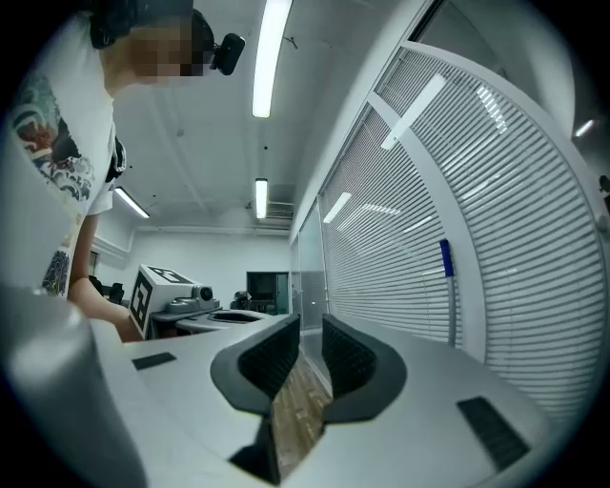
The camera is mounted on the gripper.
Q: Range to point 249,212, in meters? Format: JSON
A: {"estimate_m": 4.25}
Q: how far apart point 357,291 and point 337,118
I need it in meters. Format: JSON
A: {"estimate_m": 1.75}
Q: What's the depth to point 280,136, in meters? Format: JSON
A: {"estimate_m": 2.35}
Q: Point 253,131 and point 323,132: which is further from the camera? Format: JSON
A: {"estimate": "point 253,131"}
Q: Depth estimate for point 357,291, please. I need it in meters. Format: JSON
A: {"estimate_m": 1.02}
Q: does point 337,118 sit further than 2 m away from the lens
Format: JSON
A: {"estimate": false}
